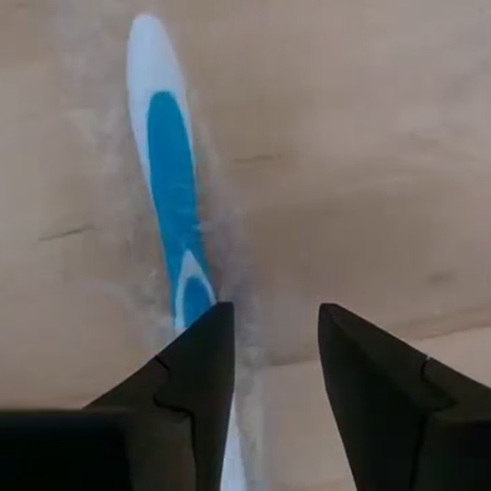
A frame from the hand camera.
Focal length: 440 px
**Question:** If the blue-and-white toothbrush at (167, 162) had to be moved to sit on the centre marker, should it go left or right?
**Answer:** right

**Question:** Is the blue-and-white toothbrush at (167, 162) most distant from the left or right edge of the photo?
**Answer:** right

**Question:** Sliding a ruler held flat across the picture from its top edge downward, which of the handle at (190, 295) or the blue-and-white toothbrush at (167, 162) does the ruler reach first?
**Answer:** the blue-and-white toothbrush

